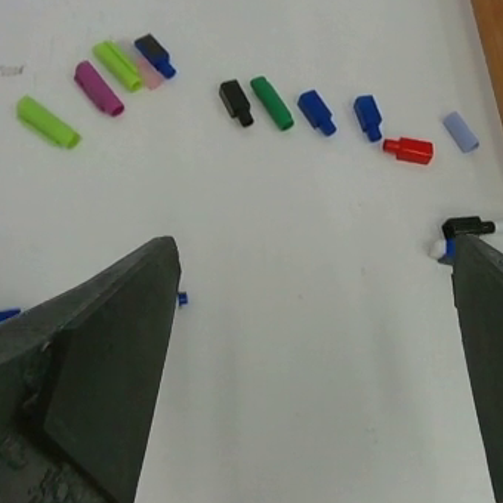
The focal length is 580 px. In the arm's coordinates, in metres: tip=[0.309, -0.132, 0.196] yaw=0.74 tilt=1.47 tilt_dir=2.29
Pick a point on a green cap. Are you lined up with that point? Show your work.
Green cap: at (36, 116)
Spot straight below the gripper: (235, 404)
Error right in the picture ≈ -0.132 m
Error up in the picture ≈ 0.155 m
Picture right, in the arm's axes = (cos(yaw), sin(yaw)) = (cos(0.74), sin(0.74)) = (0.738, 0.674)
Picture up, in the arm's axes = (-sin(yaw), cos(yaw)) = (-0.674, 0.738)
Move = error right × picture right + error up × picture up = -0.132 × (0.738, 0.674) + 0.155 × (-0.674, 0.738) = (-0.202, 0.025) m
New position = tip + move = (0.309, -0.132) + (-0.202, 0.025) = (0.107, -0.107) m
Distance to move = √((-0.202)² + 0.025²) = 0.204 m
Lined up (within 0.02 m)? 0.204 ≥ 0.02, so no
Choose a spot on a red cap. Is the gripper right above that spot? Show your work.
Red cap: at (410, 150)
Spot straight below the gripper: (235, 404)
Error right in the picture ≈ 0.106 m
Error up in the picture ≈ 0.166 m
Picture right, in the arm's axes = (cos(yaw), sin(yaw)) = (cos(0.74), sin(0.74)) = (0.738, 0.674)
Picture up, in the arm's axes = (-sin(yaw), cos(yaw)) = (-0.674, 0.738)
Move = error right × picture right + error up × picture up = 0.106 × (0.738, 0.674) + 0.166 × (-0.674, 0.738) = (-0.034, 0.194) m
New position = tip + move = (0.309, -0.132) + (-0.034, 0.194) = (0.275, 0.062) m
Distance to move = √((-0.034)² + 0.194²) = 0.197 m
Lined up (within 0.02 m)? 0.197 ≥ 0.02, so no
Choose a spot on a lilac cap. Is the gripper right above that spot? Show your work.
Lilac cap: at (88, 79)
Spot straight below the gripper: (235, 404)
Error right in the picture ≈ -0.109 m
Error up in the picture ≈ 0.189 m
Picture right, in the arm's axes = (cos(yaw), sin(yaw)) = (cos(0.74), sin(0.74)) = (0.738, 0.674)
Picture up, in the arm's axes = (-sin(yaw), cos(yaw)) = (-0.674, 0.738)
Move = error right × picture right + error up × picture up = -0.109 × (0.738, 0.674) + 0.189 × (-0.674, 0.738) = (-0.208, 0.066) m
New position = tip + move = (0.309, -0.132) + (-0.208, 0.066) = (0.101, -0.066) m
Distance to move = √((-0.208)² + 0.066²) = 0.218 m
Lined up (within 0.02 m)? 0.218 ≥ 0.02, so no
